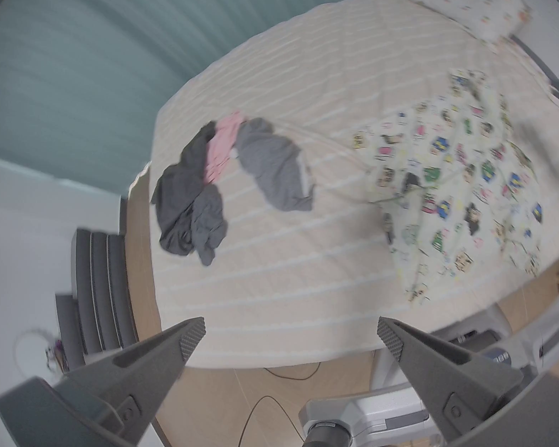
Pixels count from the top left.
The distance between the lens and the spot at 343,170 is 17 in.
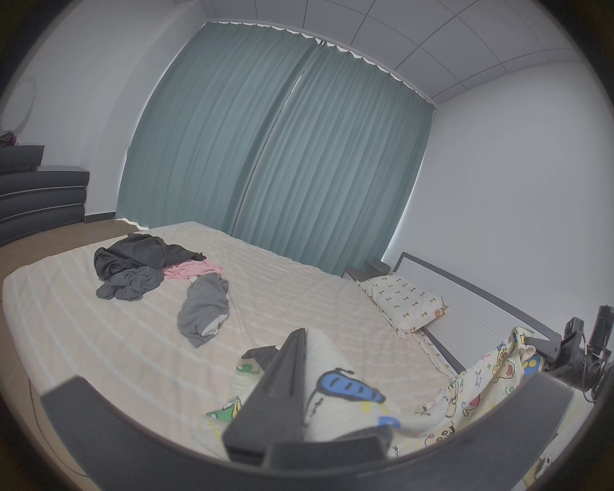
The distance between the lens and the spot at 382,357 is 23 in.
